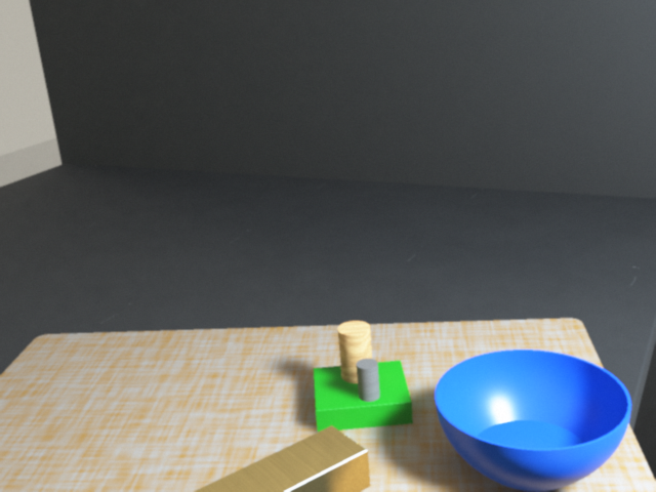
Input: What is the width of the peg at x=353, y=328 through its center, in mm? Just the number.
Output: 28
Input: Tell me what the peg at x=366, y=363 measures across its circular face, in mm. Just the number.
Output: 18
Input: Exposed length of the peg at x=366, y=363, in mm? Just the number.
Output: 31
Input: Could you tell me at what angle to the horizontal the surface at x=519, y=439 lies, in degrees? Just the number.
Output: 0
